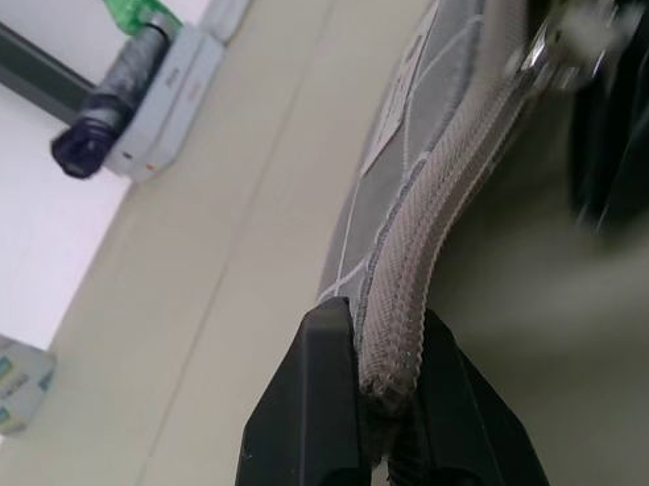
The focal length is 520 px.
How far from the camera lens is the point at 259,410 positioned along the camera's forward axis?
0.215 feet

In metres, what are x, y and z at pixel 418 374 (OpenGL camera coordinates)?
(0.012, -0.017, -0.067)

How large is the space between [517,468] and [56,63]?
3.216ft

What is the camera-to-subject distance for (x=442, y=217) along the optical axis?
2.80 inches

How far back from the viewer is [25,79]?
83.6cm

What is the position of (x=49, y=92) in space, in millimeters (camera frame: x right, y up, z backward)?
(-452, 247, -857)

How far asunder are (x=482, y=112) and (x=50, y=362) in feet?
1.757

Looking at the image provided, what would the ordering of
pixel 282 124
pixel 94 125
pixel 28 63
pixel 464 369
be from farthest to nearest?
pixel 28 63 > pixel 94 125 > pixel 282 124 > pixel 464 369

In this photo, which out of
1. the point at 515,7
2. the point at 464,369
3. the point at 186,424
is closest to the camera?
the point at 464,369

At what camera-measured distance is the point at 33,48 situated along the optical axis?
2.773 feet

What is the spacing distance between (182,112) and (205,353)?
0.350 meters

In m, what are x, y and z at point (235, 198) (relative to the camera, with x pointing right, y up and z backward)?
(-0.061, 0.030, -0.356)

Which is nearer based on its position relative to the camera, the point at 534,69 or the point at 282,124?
the point at 534,69

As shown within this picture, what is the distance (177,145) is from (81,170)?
0.324 feet

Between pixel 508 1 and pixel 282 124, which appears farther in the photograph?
pixel 282 124

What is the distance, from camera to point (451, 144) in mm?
77

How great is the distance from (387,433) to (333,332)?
1.5cm

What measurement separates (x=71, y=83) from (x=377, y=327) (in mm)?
957

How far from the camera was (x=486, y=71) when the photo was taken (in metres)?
0.085

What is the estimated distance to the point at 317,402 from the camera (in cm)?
6.3

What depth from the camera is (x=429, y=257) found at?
0.070 m

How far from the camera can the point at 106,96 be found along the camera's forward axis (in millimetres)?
542

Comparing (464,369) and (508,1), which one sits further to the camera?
(508,1)
